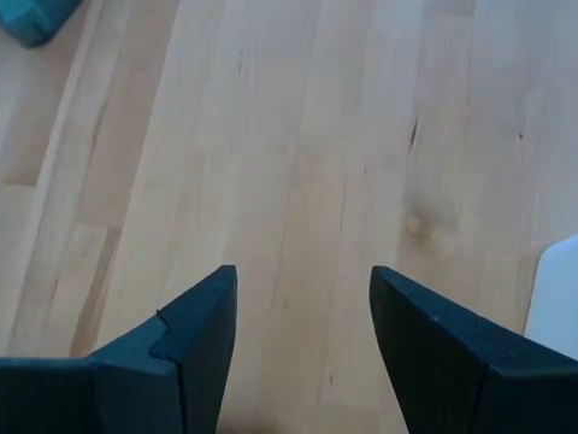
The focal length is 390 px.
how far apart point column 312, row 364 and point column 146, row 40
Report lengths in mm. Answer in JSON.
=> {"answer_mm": 341}
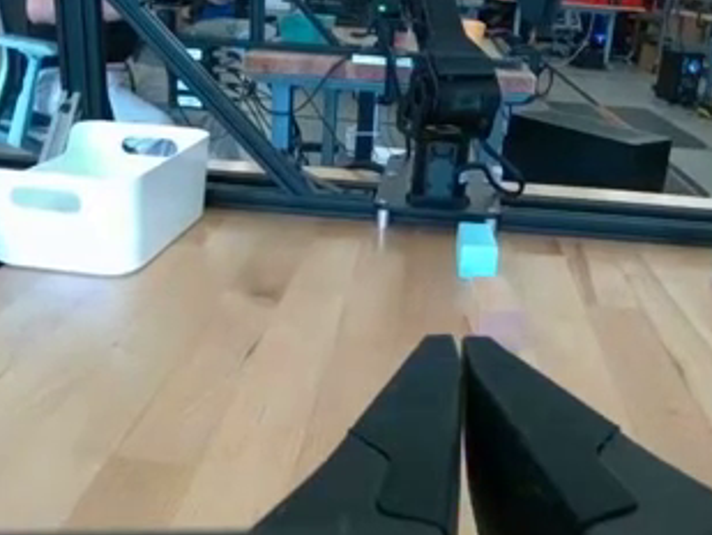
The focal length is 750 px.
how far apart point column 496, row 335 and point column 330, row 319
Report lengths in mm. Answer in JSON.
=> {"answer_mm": 121}
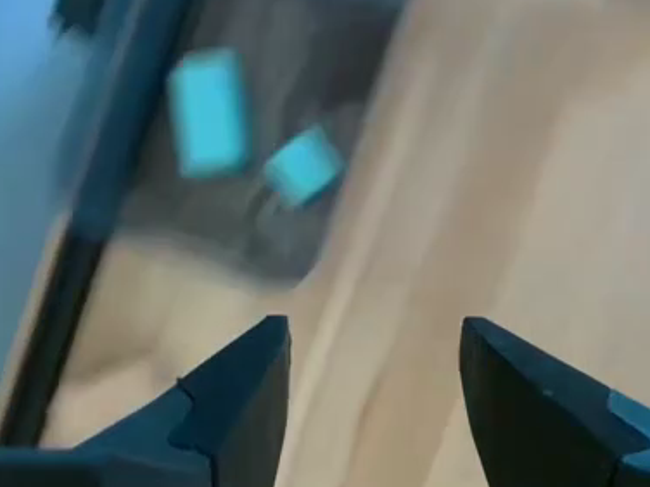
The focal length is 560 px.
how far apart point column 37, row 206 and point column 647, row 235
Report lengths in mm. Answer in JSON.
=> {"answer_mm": 1199}
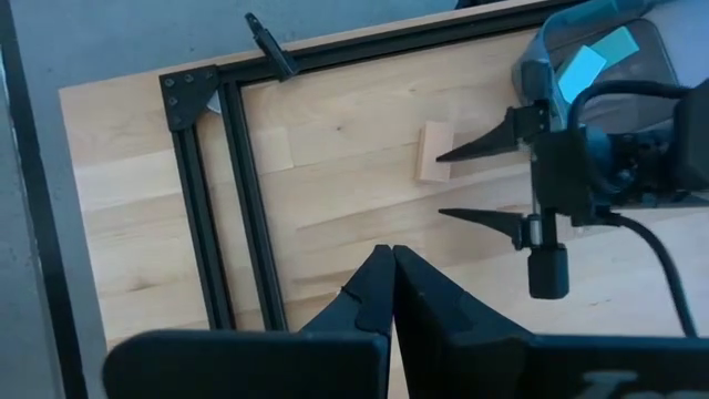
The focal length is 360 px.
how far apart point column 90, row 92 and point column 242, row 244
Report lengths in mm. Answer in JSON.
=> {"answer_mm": 239}
